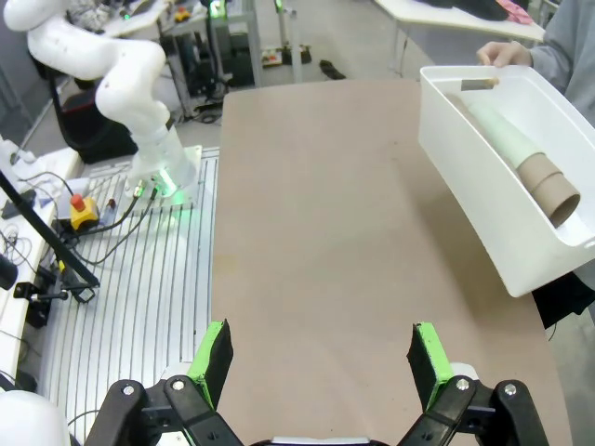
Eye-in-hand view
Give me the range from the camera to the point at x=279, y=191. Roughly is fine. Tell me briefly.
Estimated at 71 cm.
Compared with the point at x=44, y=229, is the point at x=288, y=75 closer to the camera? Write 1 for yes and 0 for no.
0
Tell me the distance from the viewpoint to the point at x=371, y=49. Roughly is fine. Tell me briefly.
299 cm or so.
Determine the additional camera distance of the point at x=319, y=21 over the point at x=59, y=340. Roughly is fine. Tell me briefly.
That's about 284 cm.
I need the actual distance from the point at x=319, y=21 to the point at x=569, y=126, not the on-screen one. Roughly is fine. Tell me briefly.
I'd say 393 cm.
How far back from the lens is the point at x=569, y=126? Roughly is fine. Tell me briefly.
I'd estimate 40 cm.
